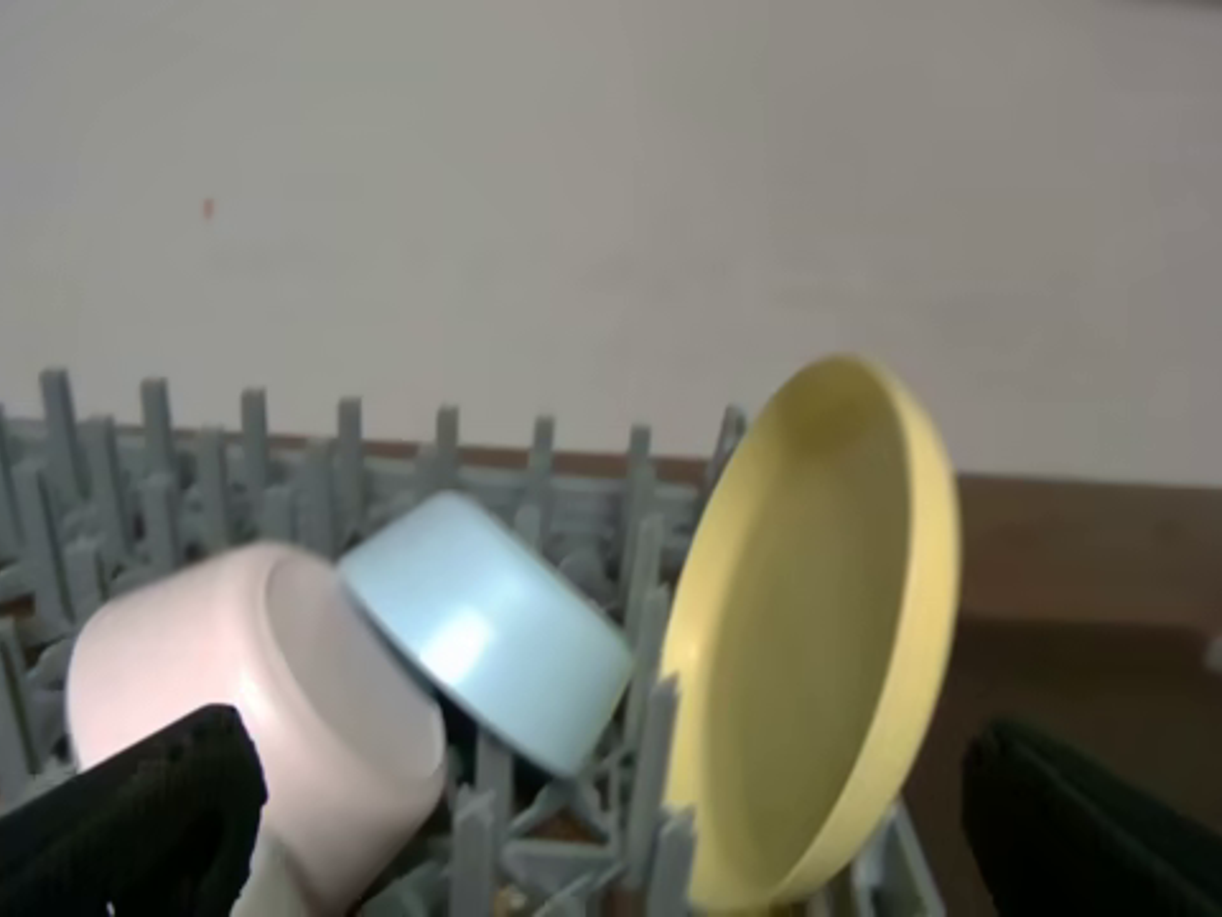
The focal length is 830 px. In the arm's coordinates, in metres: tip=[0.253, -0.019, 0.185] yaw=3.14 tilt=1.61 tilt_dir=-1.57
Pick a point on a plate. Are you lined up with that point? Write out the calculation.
Plate: at (813, 635)
Where the gripper would land, going straight down: below the picture
Gap right in the picture ≈ 0.083 m
Gap up in the picture ≈ 0.166 m
Picture right, in the arm's axes = (cos(yaw), sin(yaw)) = (cos(3.14), sin(3.14)) = (-1.000, 0.002)
Picture up, in the arm's axes = (-sin(yaw), cos(yaw)) = (-0.002, -1.000)
Move = gap right × picture right + gap up × picture up = 0.083 × (-1.000, 0.002) + 0.166 × (-0.002, -1.000) = (-0.083, -0.166) m
Goal = tip + move = (0.253, -0.019) + (-0.083, -0.166) = (0.170, -0.185) m
Length of the move = √((-0.083)² + (-0.166)²) = 0.186 m
Lined up (within 0.02 m)? 0.186 ≥ 0.02, so no
